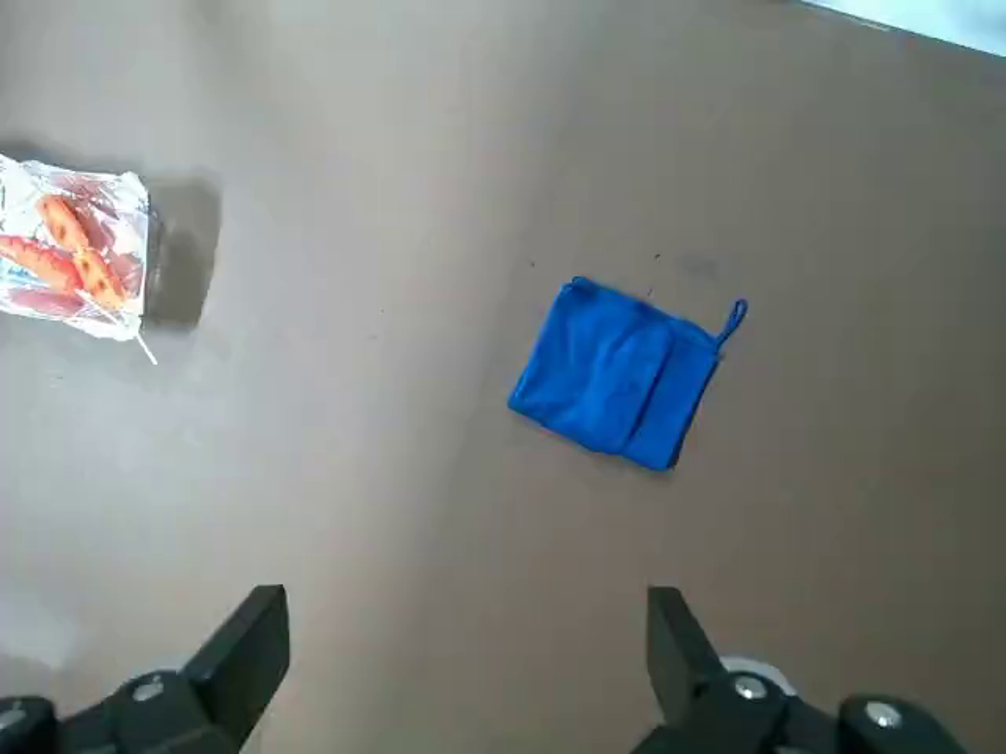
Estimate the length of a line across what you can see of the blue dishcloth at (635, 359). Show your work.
True span ≈ 16.9 cm
Edge pixels: (547, 317), (701, 391)
Span in pixels = √((701 - 547)² + (391 - 317)²) = 171 px
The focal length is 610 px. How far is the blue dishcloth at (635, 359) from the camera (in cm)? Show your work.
Depth = focal length · true span / span in pixels = 610 · 16.9 / 171 = 60.3 cm
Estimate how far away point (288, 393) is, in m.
0.618
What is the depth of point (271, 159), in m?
0.600
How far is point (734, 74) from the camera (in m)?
0.580
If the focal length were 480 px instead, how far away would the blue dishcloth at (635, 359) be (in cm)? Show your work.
Depth = focal length · true span / span in pixels = 480 · 16.9 / 171 = 47.4 cm
